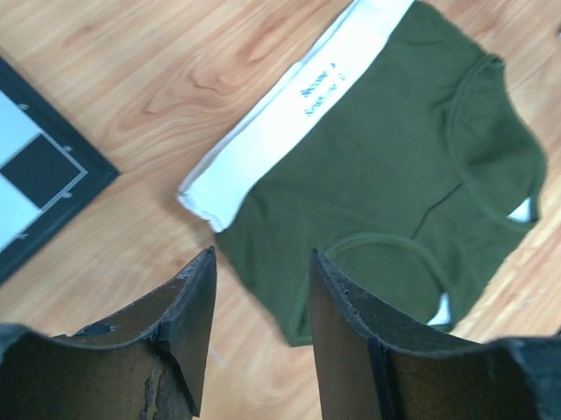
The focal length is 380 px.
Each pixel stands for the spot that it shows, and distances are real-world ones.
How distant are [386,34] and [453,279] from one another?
20.7cm

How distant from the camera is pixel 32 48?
0.807 feet

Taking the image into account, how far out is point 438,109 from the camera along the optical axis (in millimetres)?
321

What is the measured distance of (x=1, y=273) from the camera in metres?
0.219

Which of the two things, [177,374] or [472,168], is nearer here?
[177,374]

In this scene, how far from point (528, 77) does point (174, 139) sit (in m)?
0.321

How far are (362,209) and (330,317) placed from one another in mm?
213

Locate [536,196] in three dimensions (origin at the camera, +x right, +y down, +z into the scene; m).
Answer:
(0.218, -0.012, 0.328)

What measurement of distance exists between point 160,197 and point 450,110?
0.806 feet

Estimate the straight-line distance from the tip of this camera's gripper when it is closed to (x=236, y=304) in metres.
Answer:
0.139

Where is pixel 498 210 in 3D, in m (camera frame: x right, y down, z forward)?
(0.181, 0.000, 0.321)

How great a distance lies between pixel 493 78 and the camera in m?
0.340

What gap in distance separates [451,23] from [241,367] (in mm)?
336

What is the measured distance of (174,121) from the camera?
269 millimetres

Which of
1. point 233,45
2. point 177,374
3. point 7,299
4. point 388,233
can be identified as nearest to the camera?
point 177,374

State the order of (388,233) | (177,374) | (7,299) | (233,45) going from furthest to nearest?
1. (388,233)
2. (233,45)
3. (7,299)
4. (177,374)

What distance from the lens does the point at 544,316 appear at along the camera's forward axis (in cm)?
34.8

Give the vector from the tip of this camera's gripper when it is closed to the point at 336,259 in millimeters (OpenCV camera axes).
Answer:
(50, 19, 145)

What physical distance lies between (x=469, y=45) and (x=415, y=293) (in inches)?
8.69

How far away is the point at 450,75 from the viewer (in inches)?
12.98

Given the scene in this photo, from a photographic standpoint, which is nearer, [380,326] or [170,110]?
[380,326]

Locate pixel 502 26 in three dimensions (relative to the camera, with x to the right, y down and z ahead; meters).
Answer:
(0.200, -0.166, 0.347)

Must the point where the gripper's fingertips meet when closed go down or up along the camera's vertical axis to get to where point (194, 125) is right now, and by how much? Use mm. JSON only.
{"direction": "up", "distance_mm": 80}

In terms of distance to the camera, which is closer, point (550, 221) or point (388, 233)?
point (388, 233)

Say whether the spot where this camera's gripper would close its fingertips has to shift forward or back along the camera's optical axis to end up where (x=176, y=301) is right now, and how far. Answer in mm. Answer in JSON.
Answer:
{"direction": "back", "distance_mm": 58}

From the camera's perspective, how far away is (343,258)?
0.296m

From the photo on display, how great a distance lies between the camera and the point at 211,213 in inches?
9.52
